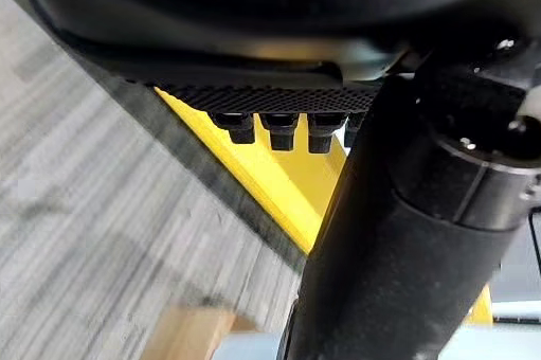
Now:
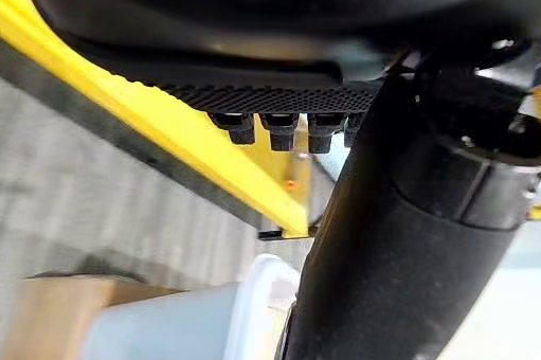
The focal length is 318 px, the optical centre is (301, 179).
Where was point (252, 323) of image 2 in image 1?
hidden
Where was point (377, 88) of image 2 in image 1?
on the gripper
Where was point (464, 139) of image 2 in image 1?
on the gripper
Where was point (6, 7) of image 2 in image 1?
hidden
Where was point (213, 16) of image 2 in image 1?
on the gripper
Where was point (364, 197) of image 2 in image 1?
on the gripper
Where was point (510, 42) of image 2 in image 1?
on the gripper
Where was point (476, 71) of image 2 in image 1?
on the gripper
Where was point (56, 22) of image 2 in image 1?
on the gripper
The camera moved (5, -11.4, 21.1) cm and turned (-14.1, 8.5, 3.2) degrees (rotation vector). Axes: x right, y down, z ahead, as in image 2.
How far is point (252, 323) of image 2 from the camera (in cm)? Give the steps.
Same point in image 1: hidden, so can't triangulate
Depth ~ 30.4 cm
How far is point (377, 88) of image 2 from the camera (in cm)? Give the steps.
Same point in image 1: it moves with the camera, so can't triangulate
Depth ~ 7.7 cm
